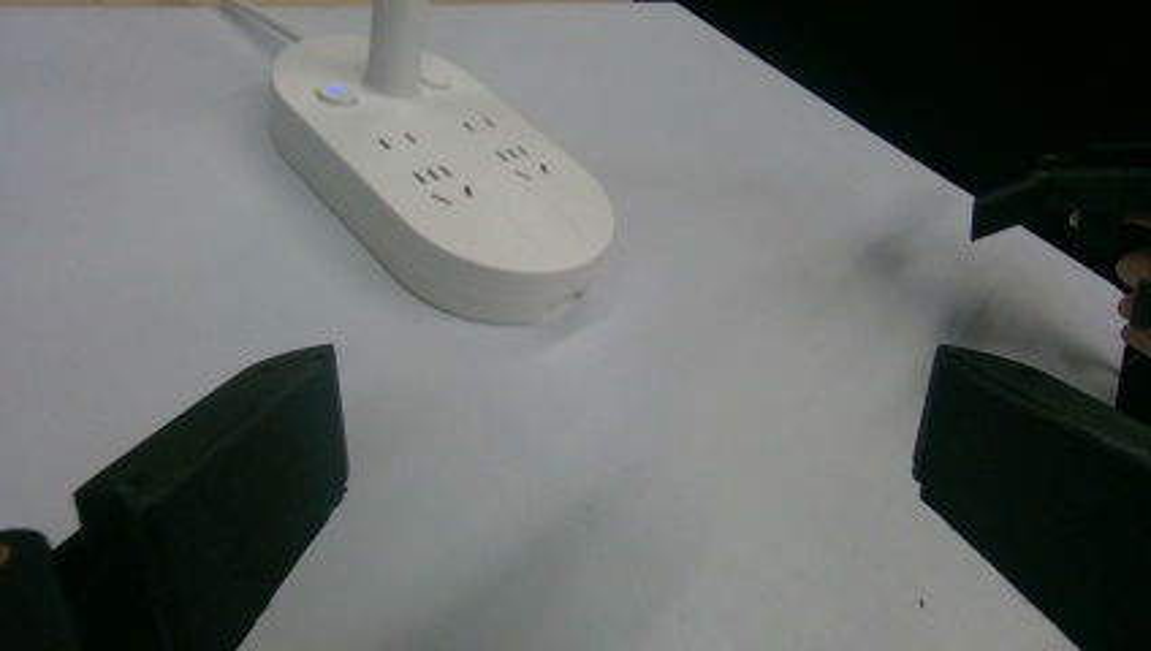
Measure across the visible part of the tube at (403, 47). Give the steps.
True size ≈ 2.1 cm
Edges: (371, 44), (422, 50)
Size in the image = √((422 - 371)² + (50 - 44)²) = 51 px
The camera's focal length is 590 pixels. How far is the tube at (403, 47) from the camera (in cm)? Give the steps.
Distance = focal length · true size / size in the image = 590 · 2.1 / 51 = 24.3 cm
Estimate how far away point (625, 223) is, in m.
0.317
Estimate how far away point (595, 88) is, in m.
0.412
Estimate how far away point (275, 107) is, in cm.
24.8
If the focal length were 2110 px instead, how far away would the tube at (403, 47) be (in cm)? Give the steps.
Distance = focal length · true size / size in the image = 2110 · 2.1 / 51 = 86.9 cm
